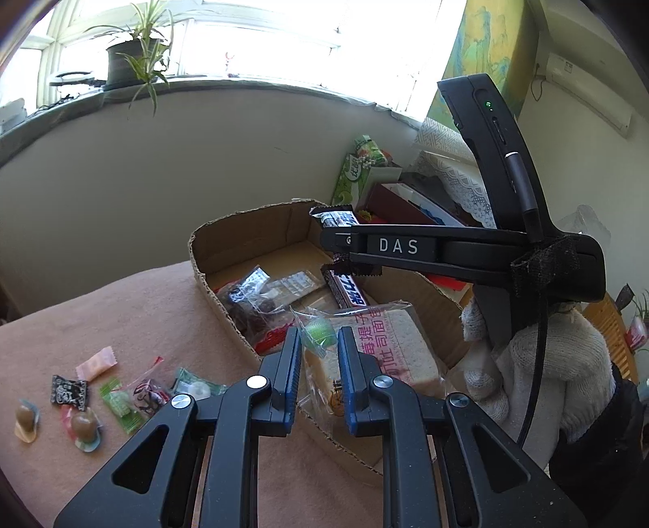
The distance from the camera to the point at (169, 281) comes out to 9.1 inches.
Of the pink tablecloth at (134, 317) and the box at (243, 233), the one in front from the camera's view is the pink tablecloth.
The camera is separated from the point at (483, 277) by 3.2 inches.
The depth gap between the point at (502, 309) and the farther point at (250, 85) is 14.2 inches.
